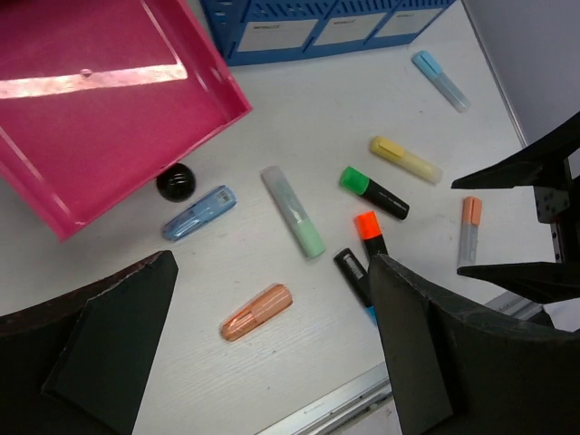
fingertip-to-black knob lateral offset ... left 3 inches
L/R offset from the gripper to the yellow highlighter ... right 5 inches
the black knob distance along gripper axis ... 4 inches
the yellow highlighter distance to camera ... 19 inches
